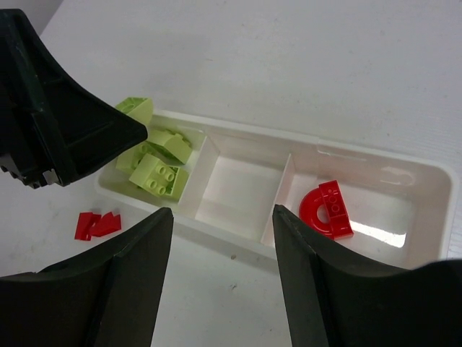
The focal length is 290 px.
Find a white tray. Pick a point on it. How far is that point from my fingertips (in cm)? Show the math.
Where the fingertips would meet: pixel (222, 212), depth ≈ 14.9 cm
White tray: pixel (246, 169), depth ≈ 29.8 cm
Forward = object depth − fingertip depth = 29.8 − 14.9 = 14.9 cm
Right of the fingertips ≈ 2.0 cm
Down from the fingertips ≈ -2.5 cm
Straight-line distance = √(forward² + right² + down²) = √(14.9² + 2.0² + (-2.5)²) = 15.2 cm
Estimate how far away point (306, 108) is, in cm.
30.4
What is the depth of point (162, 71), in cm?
39.5
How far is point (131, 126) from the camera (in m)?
0.228
